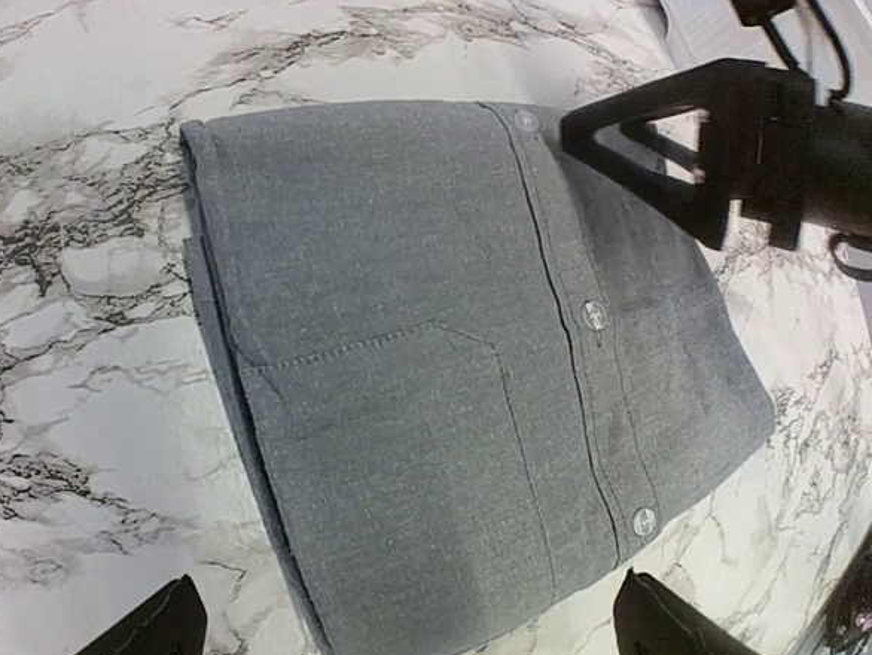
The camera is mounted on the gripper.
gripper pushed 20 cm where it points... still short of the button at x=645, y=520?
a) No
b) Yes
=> a
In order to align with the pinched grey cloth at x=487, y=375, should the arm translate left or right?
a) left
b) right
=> b
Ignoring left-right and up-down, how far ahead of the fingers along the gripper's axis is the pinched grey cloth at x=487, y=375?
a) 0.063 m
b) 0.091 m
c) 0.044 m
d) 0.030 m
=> b
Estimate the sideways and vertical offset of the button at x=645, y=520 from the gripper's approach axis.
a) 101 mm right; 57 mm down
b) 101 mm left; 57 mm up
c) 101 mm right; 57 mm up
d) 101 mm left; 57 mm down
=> a
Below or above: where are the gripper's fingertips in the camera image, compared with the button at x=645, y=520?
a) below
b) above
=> a
